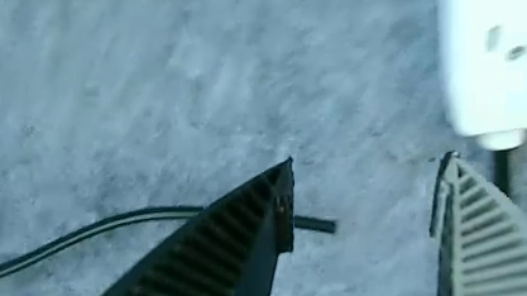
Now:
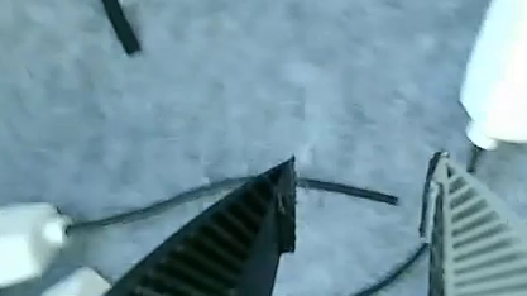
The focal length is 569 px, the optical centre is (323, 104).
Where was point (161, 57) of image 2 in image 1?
[7, 61]
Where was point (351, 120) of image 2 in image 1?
[272, 125]
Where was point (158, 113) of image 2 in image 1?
[19, 135]
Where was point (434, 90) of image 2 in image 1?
[373, 77]
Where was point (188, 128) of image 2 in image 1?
[62, 151]
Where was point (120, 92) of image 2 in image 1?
out of view
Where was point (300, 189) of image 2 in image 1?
hidden
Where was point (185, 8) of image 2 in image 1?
out of view
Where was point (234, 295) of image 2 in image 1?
on the gripper
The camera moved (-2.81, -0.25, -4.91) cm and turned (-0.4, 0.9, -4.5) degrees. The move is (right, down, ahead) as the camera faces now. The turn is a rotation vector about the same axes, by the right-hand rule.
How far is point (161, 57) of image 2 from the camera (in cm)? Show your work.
Match in image 1: (7, 61)
Lens distortion: small
Without the rotation = (7, 61) rotated by (0.4, -0.9, 4.5) degrees = (0, 31)
Disparity in x = 0 - 161 = -161 px
Pixels from centre = 0 - 323 = -323 px
Depth = (focal length × move right - pixels from centre × move ahead) / disparity = (569 × (-2.81) - (-323) × (-4.91)) / (-161) = (-1598.89 - 1585.93) / (-161) = -3184.82 / (-161) = 19.8 cm
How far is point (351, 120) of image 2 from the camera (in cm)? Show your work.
Match in image 1: (272, 125)
Lens distortion: small
Without the rotation = (272, 125) rotated by (0.4, -0.9, 4.5) degrees = (262, 117)
Disparity in x = 262 - 351 = -89 px
Pixels from centre = 262 - 323 = -61 px
Depth = (focal length × move right - pixels from centre × move ahead) / disparity = (569 × (-2.81) - (-61) × (-4.91)) / (-89) = (-1598.89 - 299.51) / (-89) = -1898.4 / (-89) = 21.3 cm
